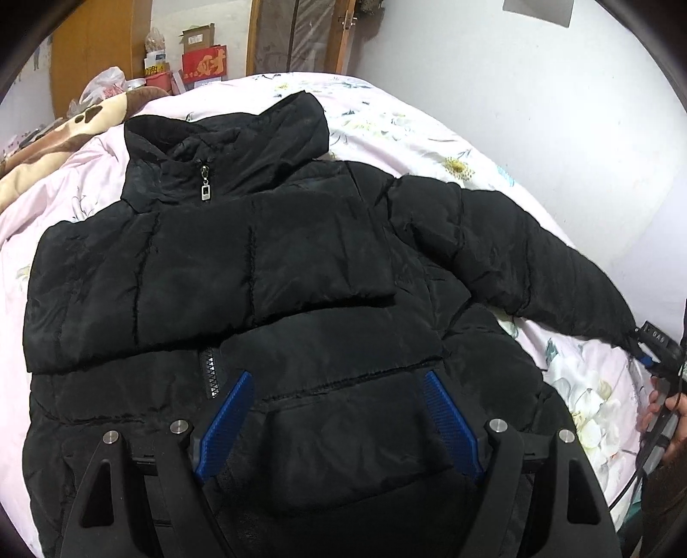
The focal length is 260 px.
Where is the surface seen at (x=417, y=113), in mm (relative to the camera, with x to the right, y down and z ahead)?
(178, -433, 484)

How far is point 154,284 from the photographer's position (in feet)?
0.537

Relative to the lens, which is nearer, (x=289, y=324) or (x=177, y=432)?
(x=177, y=432)

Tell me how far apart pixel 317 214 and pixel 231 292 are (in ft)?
0.329

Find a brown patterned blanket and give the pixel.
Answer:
(65,133)

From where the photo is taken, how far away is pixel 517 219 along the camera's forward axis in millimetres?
252

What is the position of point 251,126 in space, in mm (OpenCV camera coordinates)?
(-124, -243, 296)

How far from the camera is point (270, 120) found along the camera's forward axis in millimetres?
287

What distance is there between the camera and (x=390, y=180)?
0.997 ft

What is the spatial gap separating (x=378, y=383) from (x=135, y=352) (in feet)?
0.581

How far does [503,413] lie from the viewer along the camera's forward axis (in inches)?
5.94

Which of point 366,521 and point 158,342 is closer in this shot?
point 366,521

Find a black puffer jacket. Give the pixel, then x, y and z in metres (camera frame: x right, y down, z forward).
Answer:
(301, 301), at (-0.028, 0.001, 0.185)

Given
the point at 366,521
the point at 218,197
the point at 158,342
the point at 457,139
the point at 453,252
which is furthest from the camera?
the point at 457,139

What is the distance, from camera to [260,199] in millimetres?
226

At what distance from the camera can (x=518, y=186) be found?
1.115ft

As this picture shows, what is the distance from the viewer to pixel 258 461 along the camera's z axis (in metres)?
0.125

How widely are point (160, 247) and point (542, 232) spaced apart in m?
0.416

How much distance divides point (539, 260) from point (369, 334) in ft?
0.719

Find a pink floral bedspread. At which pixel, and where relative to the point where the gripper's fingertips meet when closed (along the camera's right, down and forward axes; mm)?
[408, 125], offset (133, -377, 291)
